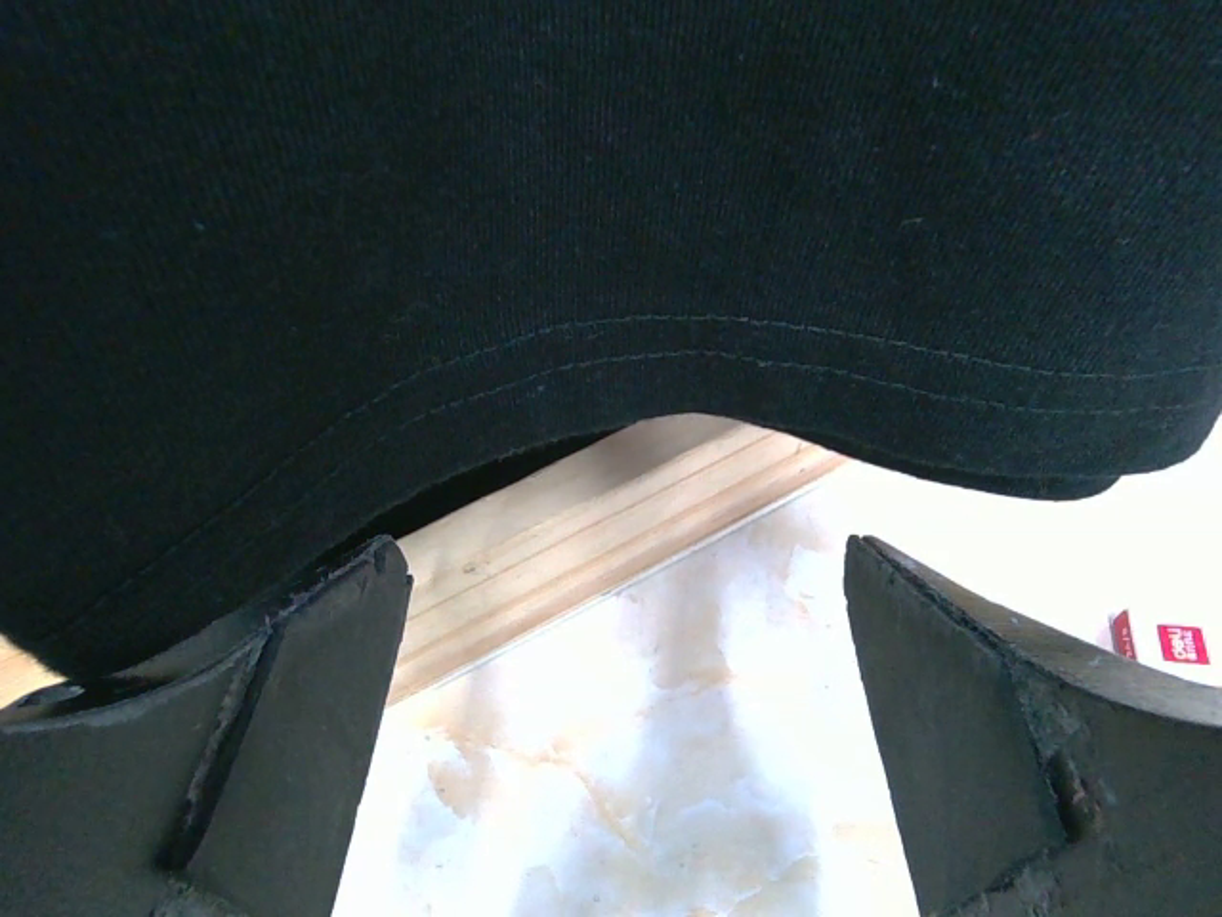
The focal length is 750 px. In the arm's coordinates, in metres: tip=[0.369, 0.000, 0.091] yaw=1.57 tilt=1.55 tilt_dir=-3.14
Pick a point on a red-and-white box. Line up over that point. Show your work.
Red-and-white box: pixel (1177, 648)
Spot straight below the gripper: (662, 701)
Error right in the picture ≈ 0.134 m
Error up in the picture ≈ 0.003 m
Picture right, in the arm's axes = (cos(yaw), sin(yaw)) = (cos(1.57), sin(1.57)) = (0.001, 1.000)
Picture up, in the arm's axes = (-sin(yaw), cos(yaw)) = (-1.000, 0.001)
Move = error right × picture right + error up × picture up = 0.134 × (0.001, 1.000) + 0.003 × (-1.000, 0.001) = (-0.003, 0.134) m
Target = tip + move = (0.369, 0.000) + (-0.003, 0.134) = (0.366, 0.134) m
Distance to move = √((-0.003)² + 0.134²) = 0.134 m
Lined up before the move (within 0.02 m)? 0.134 ≥ 0.02, so no
